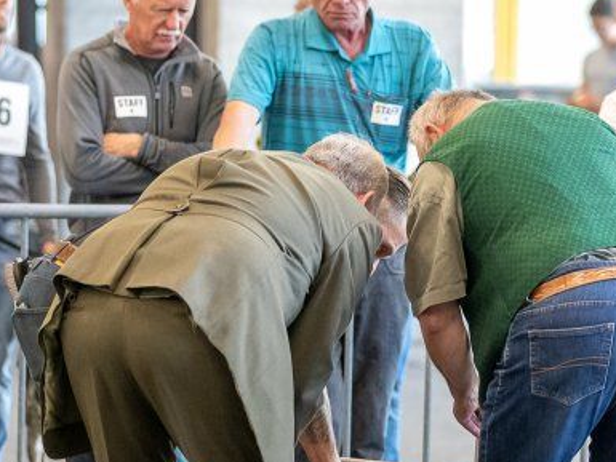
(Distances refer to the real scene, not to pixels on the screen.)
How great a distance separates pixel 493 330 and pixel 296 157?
0.71 m

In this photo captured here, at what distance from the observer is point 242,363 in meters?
10.1

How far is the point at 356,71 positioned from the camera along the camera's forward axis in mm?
14942

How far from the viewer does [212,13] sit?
25.2 m

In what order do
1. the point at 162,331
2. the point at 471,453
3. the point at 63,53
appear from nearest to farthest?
1. the point at 162,331
2. the point at 471,453
3. the point at 63,53

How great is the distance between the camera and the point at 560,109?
11.2m

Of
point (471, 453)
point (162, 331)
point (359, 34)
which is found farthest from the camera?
point (471, 453)

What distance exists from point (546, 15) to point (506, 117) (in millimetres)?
52141

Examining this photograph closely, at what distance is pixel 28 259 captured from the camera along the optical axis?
11.9 m

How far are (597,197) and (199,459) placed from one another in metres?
1.26

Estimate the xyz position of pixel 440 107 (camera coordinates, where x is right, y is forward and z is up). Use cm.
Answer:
(31, 1151, 29)

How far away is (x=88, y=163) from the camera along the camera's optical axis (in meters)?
15.5

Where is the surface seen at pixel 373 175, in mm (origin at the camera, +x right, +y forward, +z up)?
(148, 10949, 126)

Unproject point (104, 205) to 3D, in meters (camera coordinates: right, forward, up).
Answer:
(-0.62, 14.88, 0.08)

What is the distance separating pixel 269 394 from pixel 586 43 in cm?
5215

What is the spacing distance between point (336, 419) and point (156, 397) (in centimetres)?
415

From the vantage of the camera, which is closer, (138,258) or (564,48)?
(138,258)

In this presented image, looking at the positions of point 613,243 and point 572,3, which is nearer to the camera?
point 613,243

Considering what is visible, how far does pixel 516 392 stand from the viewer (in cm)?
1106

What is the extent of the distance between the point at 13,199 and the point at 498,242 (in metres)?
7.50

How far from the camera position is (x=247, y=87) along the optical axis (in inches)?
584

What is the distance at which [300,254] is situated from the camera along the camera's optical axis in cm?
1031

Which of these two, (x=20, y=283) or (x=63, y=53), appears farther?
(x=63, y=53)
